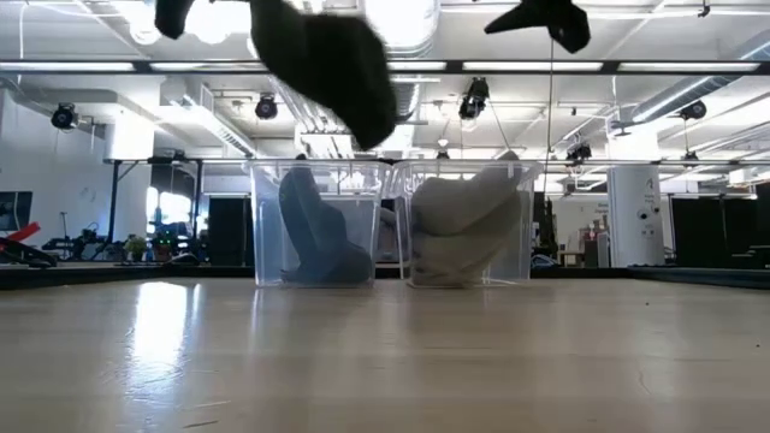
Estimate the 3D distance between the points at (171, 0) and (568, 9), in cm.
43.1
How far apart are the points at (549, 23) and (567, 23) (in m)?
0.043
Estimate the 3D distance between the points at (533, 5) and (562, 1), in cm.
3.4
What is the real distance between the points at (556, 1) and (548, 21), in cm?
2.2
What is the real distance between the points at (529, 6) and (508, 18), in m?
0.026
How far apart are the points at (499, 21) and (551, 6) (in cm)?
5.3
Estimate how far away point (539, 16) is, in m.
0.418
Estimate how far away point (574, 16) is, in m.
0.433
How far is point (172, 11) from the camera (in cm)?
42.0
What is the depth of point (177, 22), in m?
0.429
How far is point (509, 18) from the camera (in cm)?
43.0
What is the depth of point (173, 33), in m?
0.437
